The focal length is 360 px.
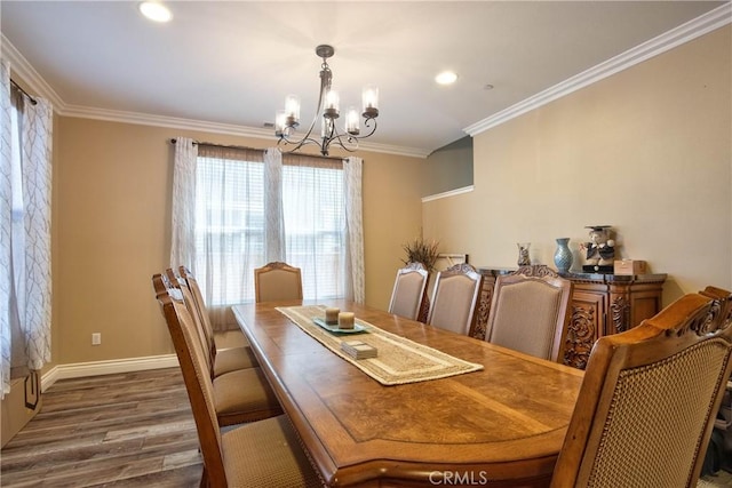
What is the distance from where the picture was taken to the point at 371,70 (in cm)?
275

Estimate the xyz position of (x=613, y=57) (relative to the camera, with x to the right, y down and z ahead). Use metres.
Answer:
(1.78, -1.34, 2.61)

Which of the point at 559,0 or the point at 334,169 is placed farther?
the point at 334,169

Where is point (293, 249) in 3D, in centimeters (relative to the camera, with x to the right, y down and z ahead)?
(-85, 7, 425)

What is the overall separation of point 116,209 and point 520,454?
4.09 metres

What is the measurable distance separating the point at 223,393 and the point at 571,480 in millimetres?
1616

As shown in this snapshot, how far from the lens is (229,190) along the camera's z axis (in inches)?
157

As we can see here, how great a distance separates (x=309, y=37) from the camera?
7.61 ft

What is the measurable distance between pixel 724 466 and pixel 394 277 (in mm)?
3382

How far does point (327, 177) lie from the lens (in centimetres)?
446

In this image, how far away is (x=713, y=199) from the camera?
86.8 inches

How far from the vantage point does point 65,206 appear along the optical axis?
11.3 ft

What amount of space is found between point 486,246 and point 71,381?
13.9ft

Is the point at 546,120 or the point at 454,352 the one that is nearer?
the point at 454,352

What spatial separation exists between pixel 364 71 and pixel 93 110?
2726 millimetres

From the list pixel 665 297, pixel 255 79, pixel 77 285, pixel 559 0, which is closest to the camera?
pixel 559 0

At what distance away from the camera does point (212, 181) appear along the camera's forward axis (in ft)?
12.8

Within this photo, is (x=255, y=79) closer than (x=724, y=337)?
No

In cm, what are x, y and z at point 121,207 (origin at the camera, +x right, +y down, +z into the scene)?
(-245, -37, 365)

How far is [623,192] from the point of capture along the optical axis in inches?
105

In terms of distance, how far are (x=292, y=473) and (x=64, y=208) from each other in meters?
3.66

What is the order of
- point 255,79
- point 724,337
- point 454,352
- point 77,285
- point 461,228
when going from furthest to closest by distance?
point 461,228, point 77,285, point 255,79, point 454,352, point 724,337

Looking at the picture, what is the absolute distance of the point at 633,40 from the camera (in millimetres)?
2402
